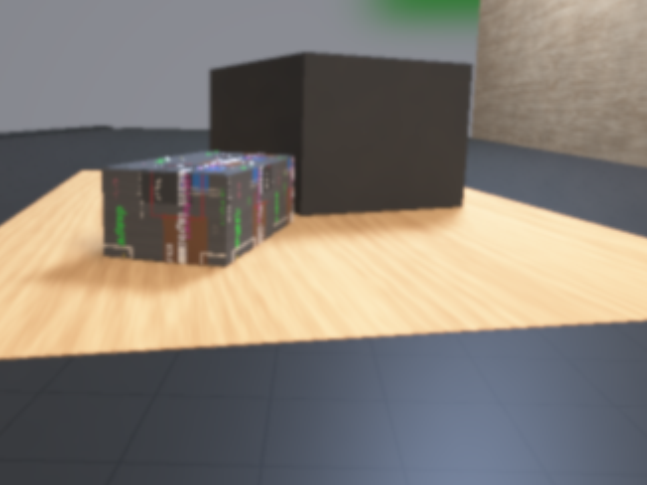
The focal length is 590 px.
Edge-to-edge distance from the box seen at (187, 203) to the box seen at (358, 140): 0.7 inches
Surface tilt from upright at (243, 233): 0 degrees
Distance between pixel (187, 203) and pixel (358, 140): 5.9 inches
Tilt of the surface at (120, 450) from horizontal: 0 degrees
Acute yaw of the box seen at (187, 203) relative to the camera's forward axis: 11 degrees
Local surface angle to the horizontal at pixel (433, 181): 90 degrees
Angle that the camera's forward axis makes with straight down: 77 degrees
